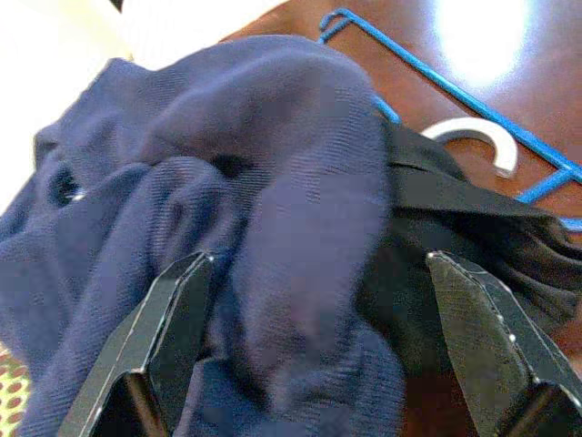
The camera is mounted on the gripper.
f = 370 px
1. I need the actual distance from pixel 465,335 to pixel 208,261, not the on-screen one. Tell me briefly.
Approximately 6.6 centimeters.
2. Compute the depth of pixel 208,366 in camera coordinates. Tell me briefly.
Depth: 10.4 centimeters.
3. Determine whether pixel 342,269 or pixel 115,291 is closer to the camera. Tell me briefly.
Pixel 342,269 is nearer the lens.
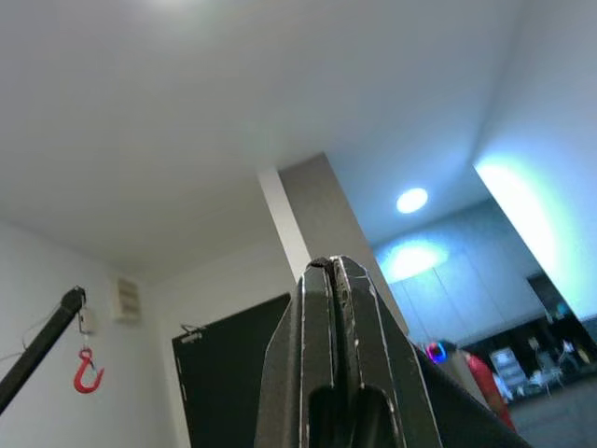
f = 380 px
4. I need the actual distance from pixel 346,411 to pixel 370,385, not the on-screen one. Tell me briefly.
Approximately 0.6 centimeters.
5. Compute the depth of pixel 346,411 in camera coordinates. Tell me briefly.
Depth: 6.4 centimeters.
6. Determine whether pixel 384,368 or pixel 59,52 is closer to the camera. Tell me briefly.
Pixel 384,368 is nearer the lens.
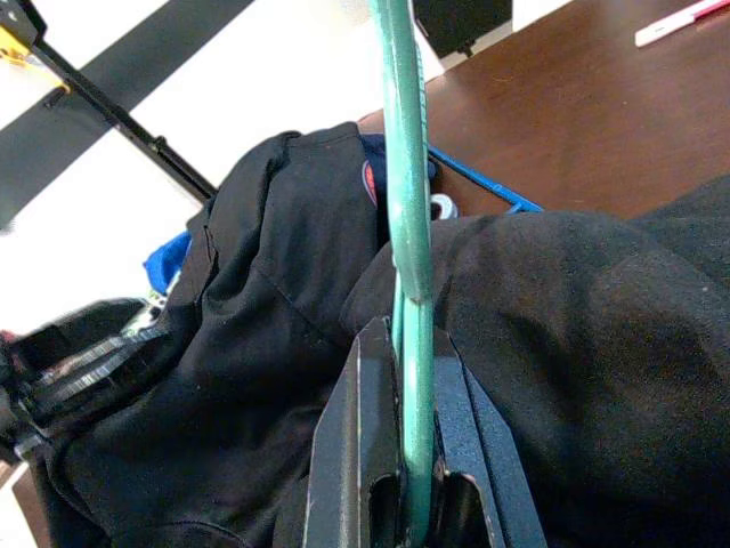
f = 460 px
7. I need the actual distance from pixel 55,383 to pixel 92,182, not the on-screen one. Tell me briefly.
Approximately 75.4 centimeters.
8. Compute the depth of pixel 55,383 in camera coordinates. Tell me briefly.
Depth: 22.0 centimeters.
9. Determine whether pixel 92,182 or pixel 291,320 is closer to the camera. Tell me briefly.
Pixel 291,320 is nearer the lens.
